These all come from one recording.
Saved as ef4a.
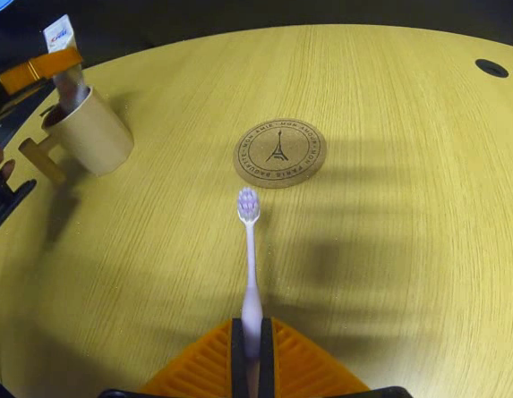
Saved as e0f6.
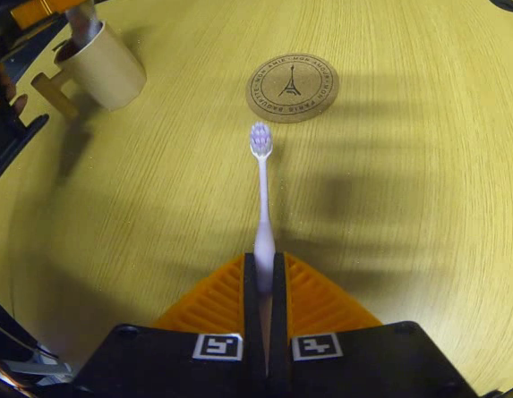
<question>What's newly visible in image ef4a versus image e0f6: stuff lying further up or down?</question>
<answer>up</answer>
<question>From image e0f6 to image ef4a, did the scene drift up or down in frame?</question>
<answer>down</answer>
